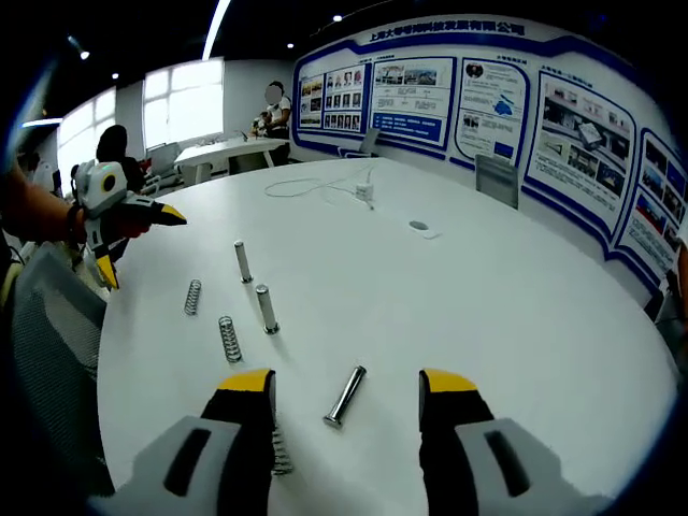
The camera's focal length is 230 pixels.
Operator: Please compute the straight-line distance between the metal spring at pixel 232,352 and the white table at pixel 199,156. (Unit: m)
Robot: 2.091
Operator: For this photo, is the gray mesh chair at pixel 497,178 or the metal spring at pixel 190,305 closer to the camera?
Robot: metal spring
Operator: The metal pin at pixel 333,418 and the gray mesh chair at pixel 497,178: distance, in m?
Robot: 1.545
